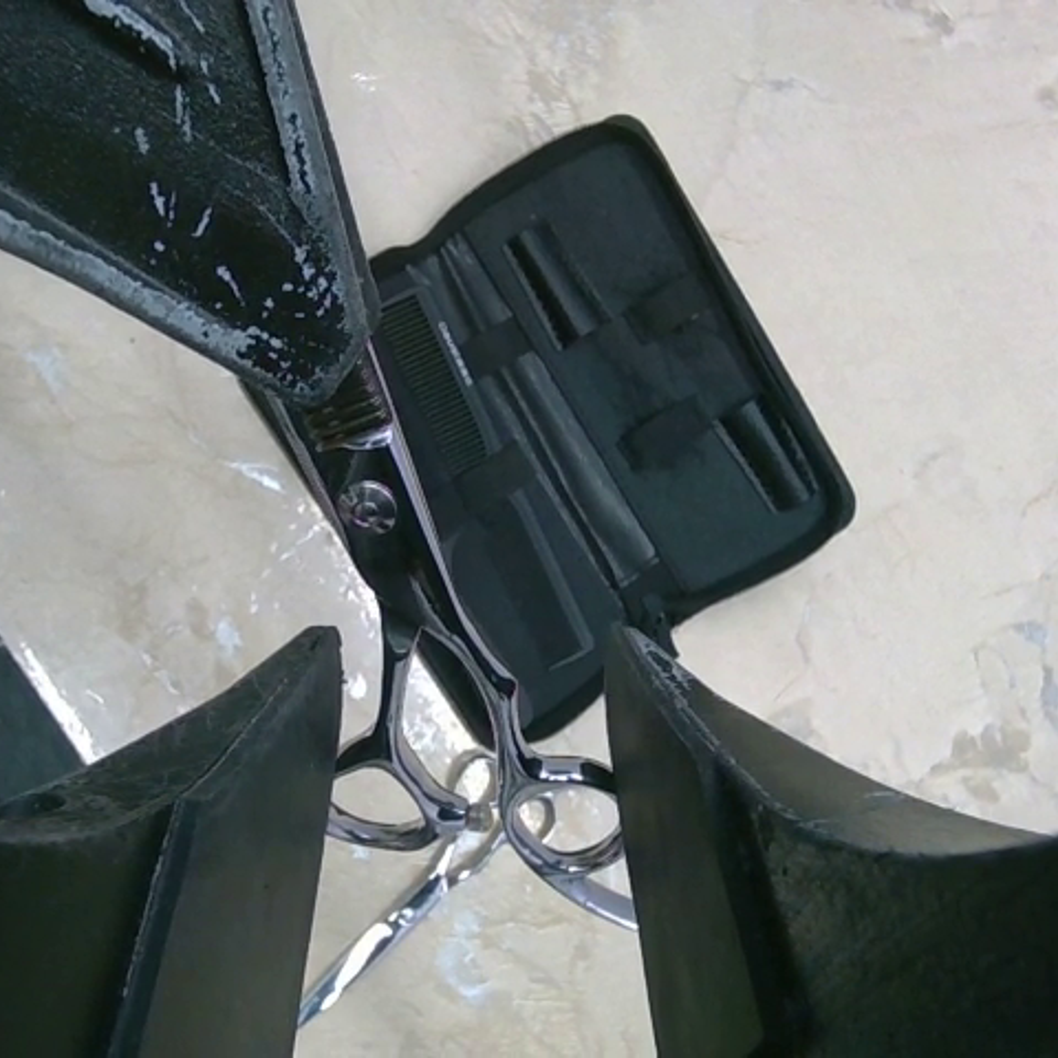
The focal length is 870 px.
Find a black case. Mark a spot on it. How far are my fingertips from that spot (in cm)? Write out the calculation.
Where the fingertips would meet: pixel (472, 647), depth ≈ 14.9 cm
Black case: pixel (627, 463), depth ≈ 40.4 cm
Forward = object depth - fingertip depth = 40.4 - 14.9 = 25.5 cm
Right of the fingertips ≈ 6.9 cm
Down from the fingertips ≈ -5.4 cm
Straight-line distance = √(forward² + right² + down²) = √(25.5² + 6.9² + (-5.4)²) = 27.0 cm
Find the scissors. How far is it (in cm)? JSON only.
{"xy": [455, 865], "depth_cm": 38.6}
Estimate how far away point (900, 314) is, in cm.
48.0
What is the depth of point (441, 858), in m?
0.38
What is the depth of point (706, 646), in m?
0.43
